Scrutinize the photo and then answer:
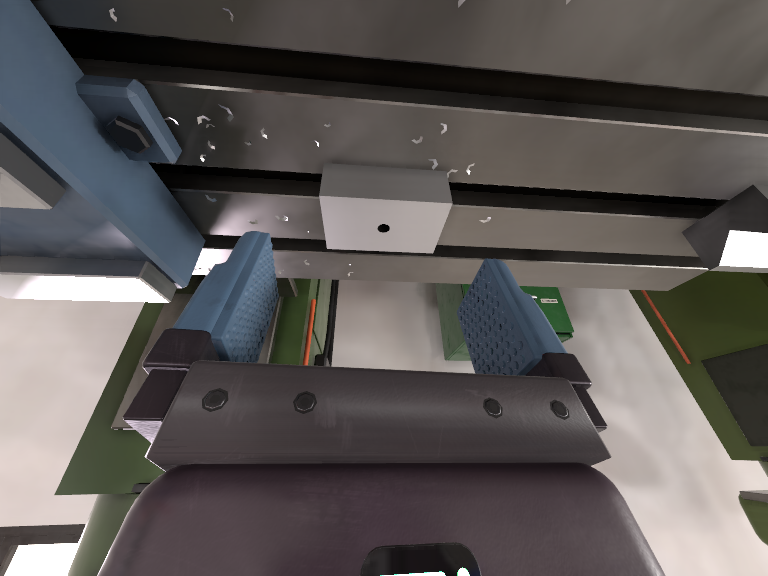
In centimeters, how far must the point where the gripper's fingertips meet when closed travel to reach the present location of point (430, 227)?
7.4

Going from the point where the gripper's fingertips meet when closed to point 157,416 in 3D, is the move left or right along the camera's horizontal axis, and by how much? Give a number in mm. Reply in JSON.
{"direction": "left", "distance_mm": 45}

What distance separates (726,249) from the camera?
210 millimetres

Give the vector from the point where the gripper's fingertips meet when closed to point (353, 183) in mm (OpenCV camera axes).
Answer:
(-15, -59, 38)

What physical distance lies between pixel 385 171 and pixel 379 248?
0.053 meters

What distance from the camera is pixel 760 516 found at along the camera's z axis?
1152 millimetres

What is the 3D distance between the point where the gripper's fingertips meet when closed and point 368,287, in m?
1.736

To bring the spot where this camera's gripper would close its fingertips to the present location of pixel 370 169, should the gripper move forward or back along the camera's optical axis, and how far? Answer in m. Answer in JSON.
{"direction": "forward", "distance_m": 0.046}

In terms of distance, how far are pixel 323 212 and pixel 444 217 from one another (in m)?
0.077

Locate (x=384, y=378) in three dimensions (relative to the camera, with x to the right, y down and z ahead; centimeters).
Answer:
(0.0, 2.2, 6.6)

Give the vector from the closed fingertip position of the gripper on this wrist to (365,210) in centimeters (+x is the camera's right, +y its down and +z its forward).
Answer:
(-0.8, -4.4, 4.1)

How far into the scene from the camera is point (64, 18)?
0.116 meters

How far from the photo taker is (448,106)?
0.490 ft

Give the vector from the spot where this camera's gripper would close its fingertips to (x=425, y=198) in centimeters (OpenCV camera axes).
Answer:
(2.9, -5.0, 3.7)

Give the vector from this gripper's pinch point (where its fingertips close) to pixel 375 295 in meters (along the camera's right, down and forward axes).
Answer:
(-0.053, 0.055, 1.707)

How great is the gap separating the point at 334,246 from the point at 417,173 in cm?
7.6

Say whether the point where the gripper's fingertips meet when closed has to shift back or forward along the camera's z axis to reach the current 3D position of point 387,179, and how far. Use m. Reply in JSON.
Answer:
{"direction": "forward", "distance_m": 0.043}

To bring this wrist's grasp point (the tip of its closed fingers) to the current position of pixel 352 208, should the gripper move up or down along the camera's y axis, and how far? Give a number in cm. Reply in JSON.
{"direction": "up", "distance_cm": 4.4}

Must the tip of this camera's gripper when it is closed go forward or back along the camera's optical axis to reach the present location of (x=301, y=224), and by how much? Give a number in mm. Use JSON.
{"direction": "forward", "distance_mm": 94}

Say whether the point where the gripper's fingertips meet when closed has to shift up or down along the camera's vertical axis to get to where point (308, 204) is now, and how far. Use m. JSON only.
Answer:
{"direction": "up", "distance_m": 0.058}
